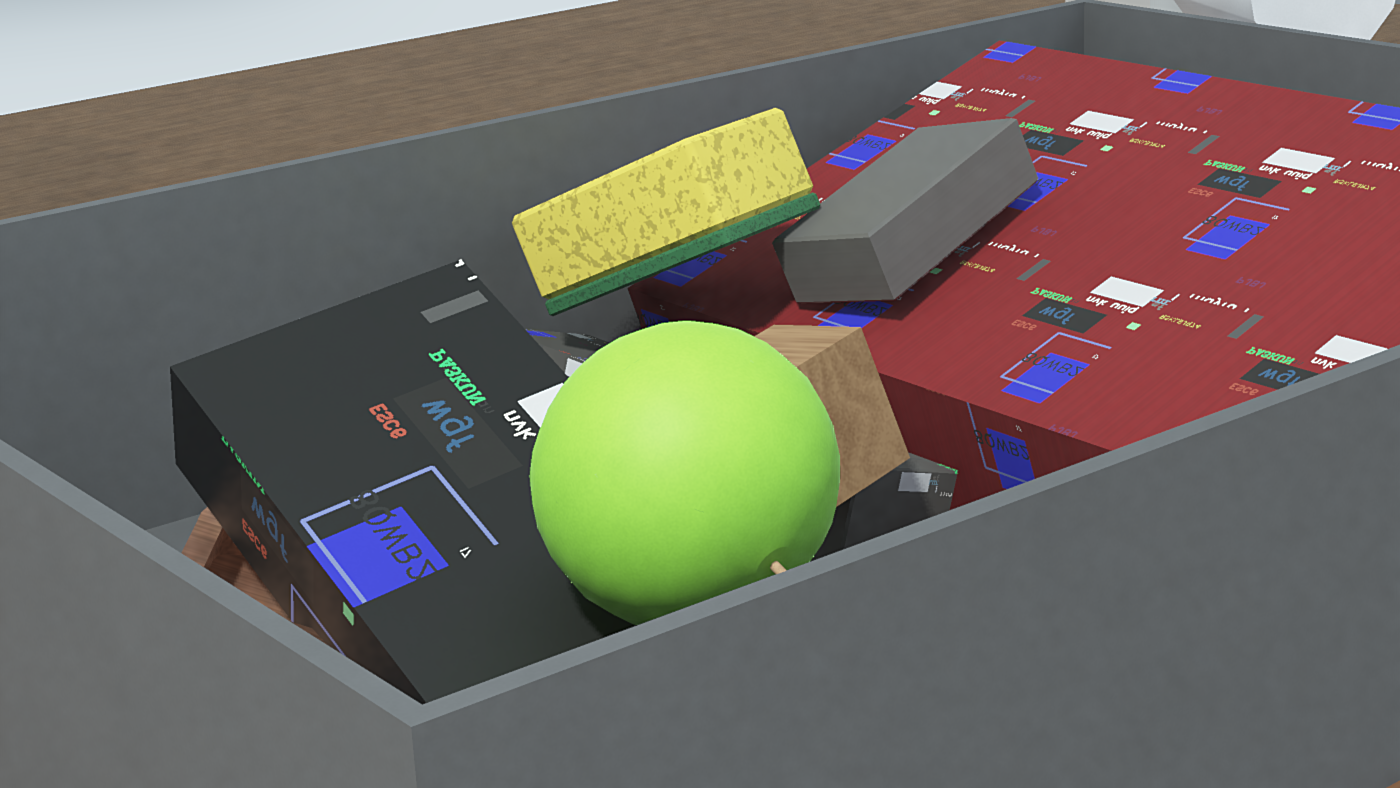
Looking through the camera, the block @ 905,212 is about 78.3 centimetres away.
Looking through the camera, the sponge @ 665,210 is about 78.2 centimetres away.
Looking through the camera, the spot at 905,45 is about 98.3 centimetres away.
Looking through the camera, the spot at 855,76 is about 97.0 centimetres away.
Looking through the camera, the spot at 319,342 is about 64.6 centimetres away.
Looking through the camera, the spot at 150,339 is about 79.8 centimetres away.
